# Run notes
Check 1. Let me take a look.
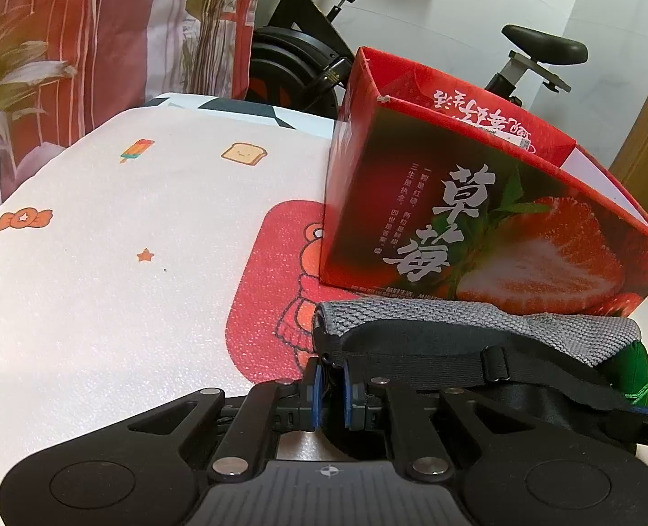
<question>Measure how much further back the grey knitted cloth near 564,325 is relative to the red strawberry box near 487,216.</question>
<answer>3.6 centimetres</answer>
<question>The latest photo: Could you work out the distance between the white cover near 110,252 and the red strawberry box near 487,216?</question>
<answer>24.1 centimetres</answer>
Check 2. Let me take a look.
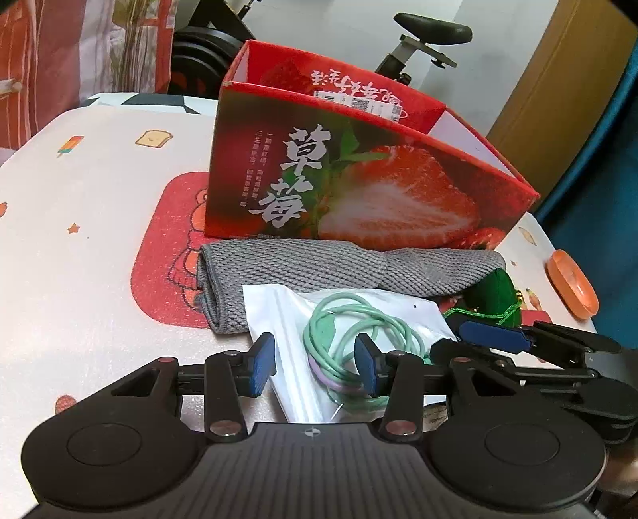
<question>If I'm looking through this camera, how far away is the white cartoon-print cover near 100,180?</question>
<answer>23.2 centimetres</answer>
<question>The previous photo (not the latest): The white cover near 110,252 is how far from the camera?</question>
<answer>20.1 centimetres</answer>
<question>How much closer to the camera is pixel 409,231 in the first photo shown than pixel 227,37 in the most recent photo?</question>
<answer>44.8 centimetres</answer>
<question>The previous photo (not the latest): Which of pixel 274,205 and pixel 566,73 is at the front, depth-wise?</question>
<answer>Pixel 274,205</answer>
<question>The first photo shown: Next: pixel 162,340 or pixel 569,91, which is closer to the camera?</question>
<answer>Pixel 162,340</answer>
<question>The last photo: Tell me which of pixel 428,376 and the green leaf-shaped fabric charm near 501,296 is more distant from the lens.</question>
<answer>The green leaf-shaped fabric charm near 501,296</answer>
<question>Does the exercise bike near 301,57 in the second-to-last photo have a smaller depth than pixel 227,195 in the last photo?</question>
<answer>No</answer>
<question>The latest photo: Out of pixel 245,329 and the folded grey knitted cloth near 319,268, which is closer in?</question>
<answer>Pixel 245,329</answer>
